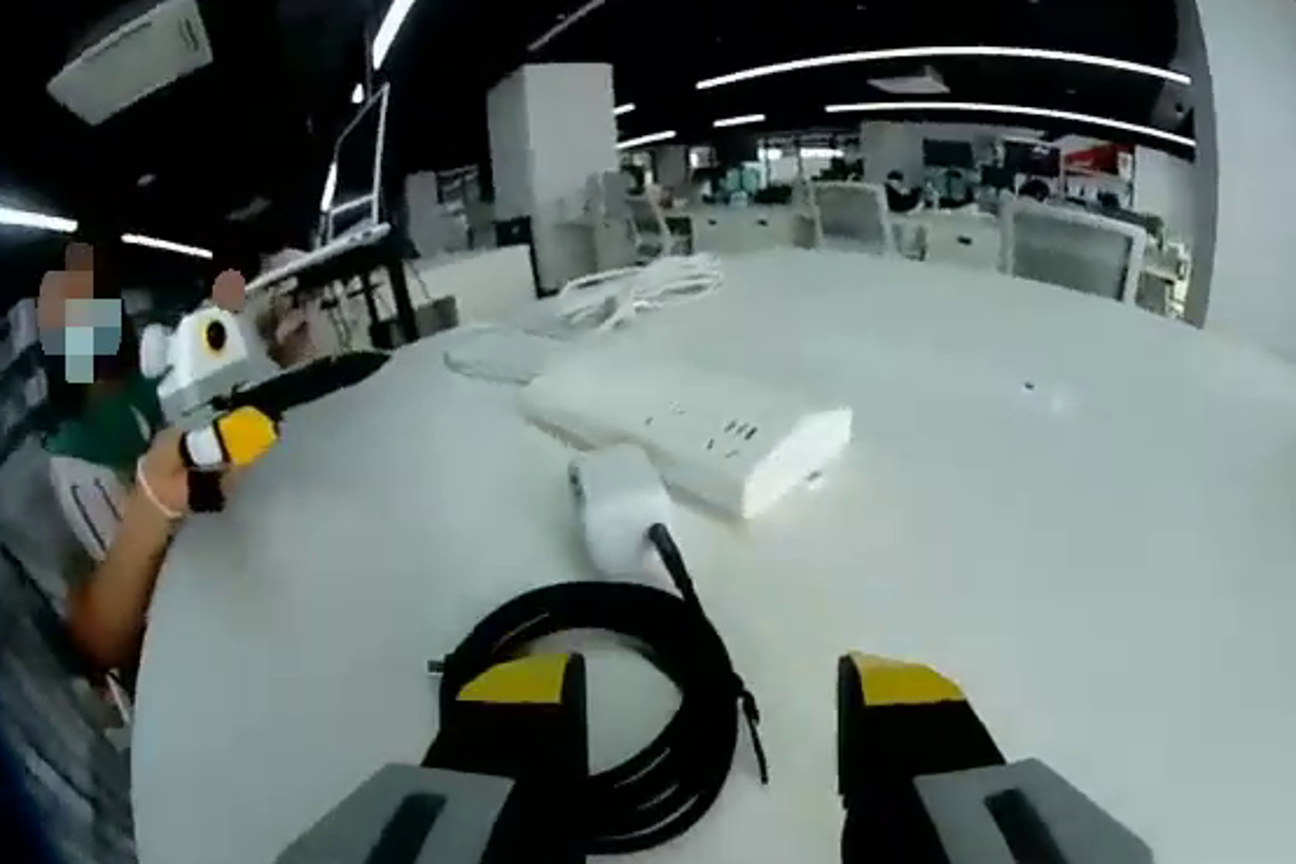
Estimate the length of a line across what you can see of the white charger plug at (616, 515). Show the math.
Actual span ≈ 3.5 cm
Endpoints: (583, 523), (672, 502)
Apparent span = √((672 - 583)² + (523 - 502)²) = 91 px
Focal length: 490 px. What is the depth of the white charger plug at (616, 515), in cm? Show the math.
Distance = focal length × actual span / apparent span = 490 × 3.5 / 91 = 18.8 cm
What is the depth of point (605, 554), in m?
0.189
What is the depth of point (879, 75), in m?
3.687
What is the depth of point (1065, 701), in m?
0.119
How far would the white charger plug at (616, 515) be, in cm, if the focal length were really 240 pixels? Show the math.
Distance = focal length × actual span / apparent span = 240 × 3.5 / 91 = 9.2 cm
